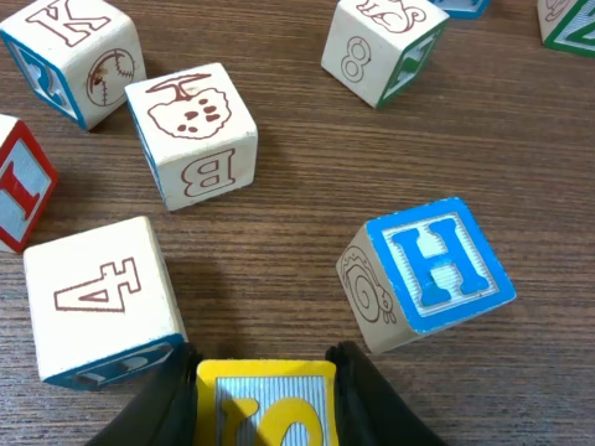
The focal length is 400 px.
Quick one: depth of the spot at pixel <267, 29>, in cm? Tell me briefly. The spot at pixel <267, 29> has a depth from the camera of 17.6 cm.
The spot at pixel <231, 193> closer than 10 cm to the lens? no
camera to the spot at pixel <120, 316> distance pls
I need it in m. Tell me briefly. The distance from the camera to the spot at pixel <120, 316> is 0.083 m.
